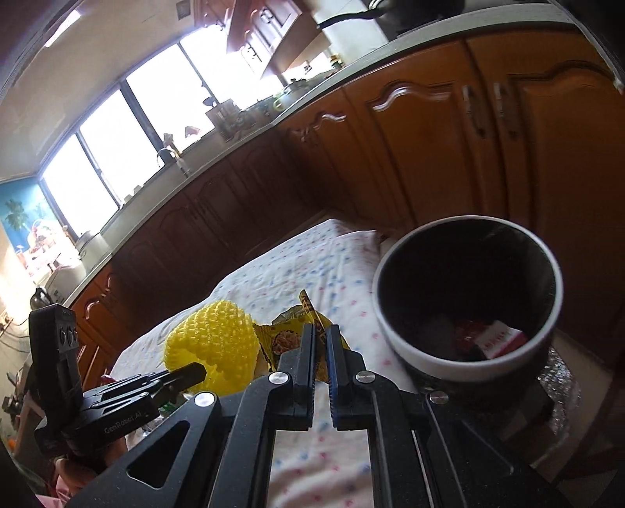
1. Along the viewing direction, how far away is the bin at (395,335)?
18.6 cm
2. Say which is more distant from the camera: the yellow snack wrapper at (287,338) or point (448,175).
point (448,175)
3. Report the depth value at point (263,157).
142.2 cm
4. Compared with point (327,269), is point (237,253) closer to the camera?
no
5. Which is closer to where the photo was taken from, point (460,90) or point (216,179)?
point (460,90)
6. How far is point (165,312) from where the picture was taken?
152.3 cm
